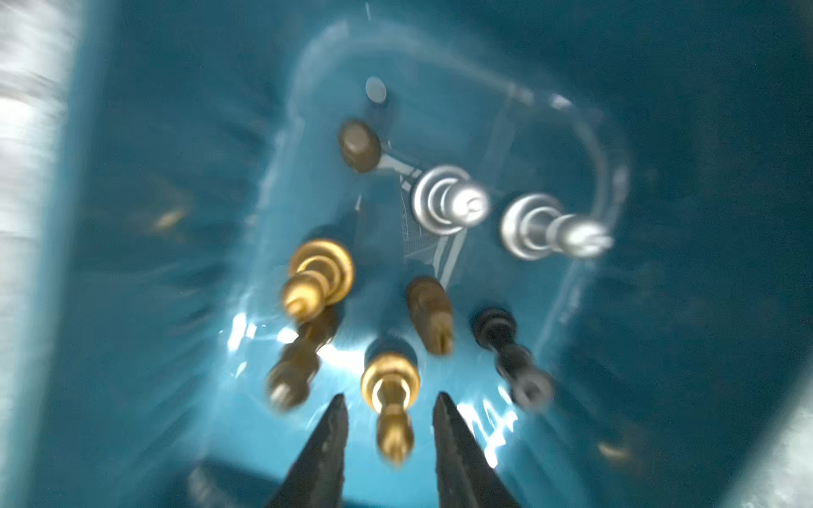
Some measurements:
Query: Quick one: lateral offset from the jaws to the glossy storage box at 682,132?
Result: Roughly 9.4 cm right.
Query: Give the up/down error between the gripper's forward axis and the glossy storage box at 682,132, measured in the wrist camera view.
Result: The glossy storage box at 682,132 is 7.8 cm up.
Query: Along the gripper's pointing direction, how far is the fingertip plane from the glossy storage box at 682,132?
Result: Something like 3.7 cm.
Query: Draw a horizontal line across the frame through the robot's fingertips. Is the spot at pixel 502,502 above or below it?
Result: In the frame, the spot at pixel 502,502 is below the robot's fingertips.
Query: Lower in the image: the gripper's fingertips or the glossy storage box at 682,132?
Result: In the image, the gripper's fingertips appear lower than the glossy storage box at 682,132.
